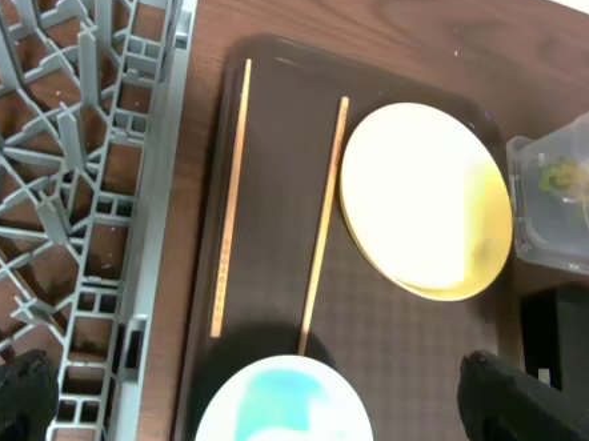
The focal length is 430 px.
| fingertip-to-yellow plate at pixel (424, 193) lateral offset | 0.162 m right |
| the yellow plate approach depth from fingertips | 0.310 m |
